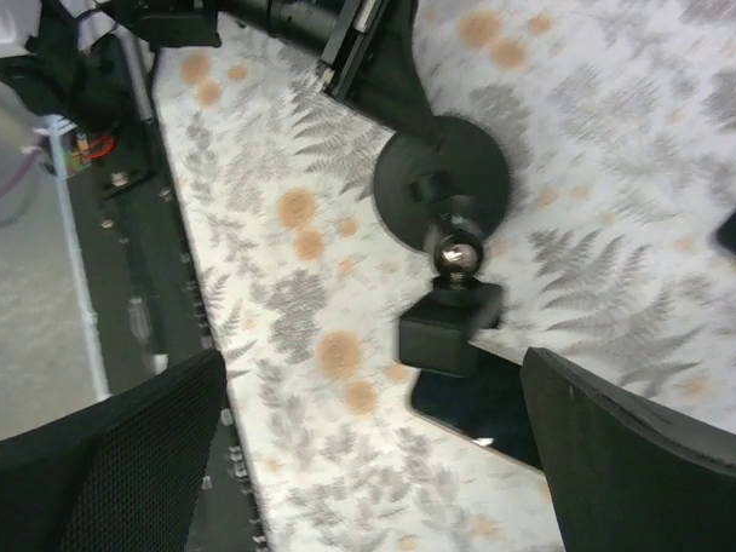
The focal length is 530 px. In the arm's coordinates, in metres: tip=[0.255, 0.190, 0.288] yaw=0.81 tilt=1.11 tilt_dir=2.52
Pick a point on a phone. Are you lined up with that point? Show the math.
Phone: at (473, 404)
Spot straight below the gripper: (477, 392)
Offset right in the picture ≈ -0.003 m
Offset up in the picture ≈ -0.010 m
Picture right, in the arm's axes = (cos(yaw), sin(yaw)) = (cos(0.81), sin(0.81)) = (0.689, 0.724)
Picture up, in the arm's axes = (-sin(yaw), cos(yaw)) = (-0.724, 0.689)
Move = offset right × picture right + offset up × picture up = -0.003 × (0.689, 0.724) + (-0.010) × (-0.724, 0.689) = (0.005, -0.009) m
Target = tip + move = (0.255, 0.190) + (0.005, -0.009) = (0.260, 0.181) m
Length of the move = √(0.005² + (-0.009)²) = 0.010 m
Lined up (within 0.02 m)? 0.010 < 0.02, so yes
